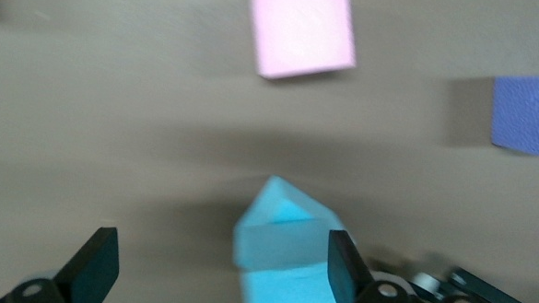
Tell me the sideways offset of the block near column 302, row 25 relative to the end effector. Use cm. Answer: Right 4.8 cm.
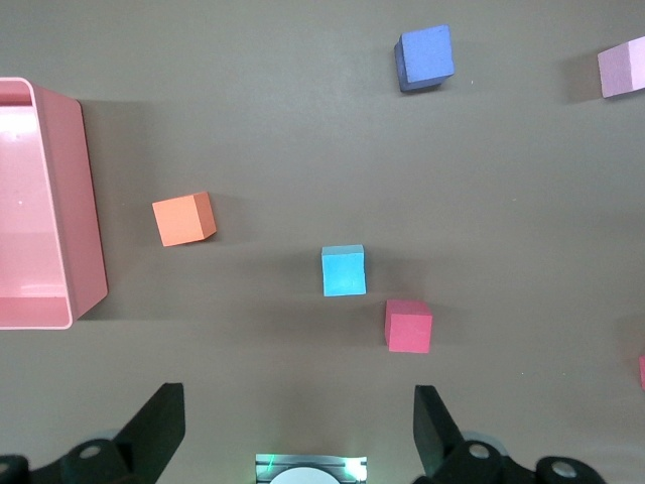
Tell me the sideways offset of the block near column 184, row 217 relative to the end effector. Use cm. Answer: Left 18.1 cm.
